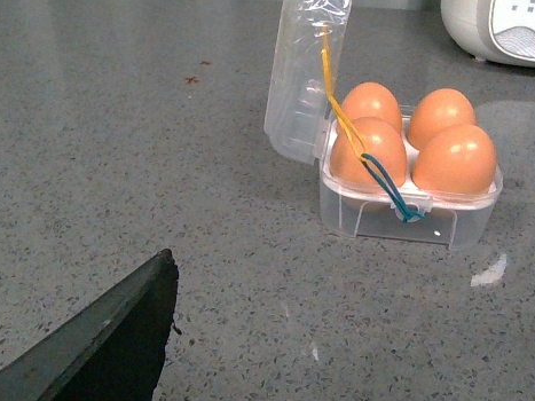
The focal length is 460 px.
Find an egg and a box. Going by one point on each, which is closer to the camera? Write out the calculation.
Egg: at (443, 109), depth ≈ 26.9 cm
Box: at (316, 6), depth ≈ 19.2 cm
Compare the depths: 19.2 < 26.9
Answer: box
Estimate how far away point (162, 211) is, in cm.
26.4
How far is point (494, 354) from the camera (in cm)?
19.4
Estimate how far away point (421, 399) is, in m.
0.176
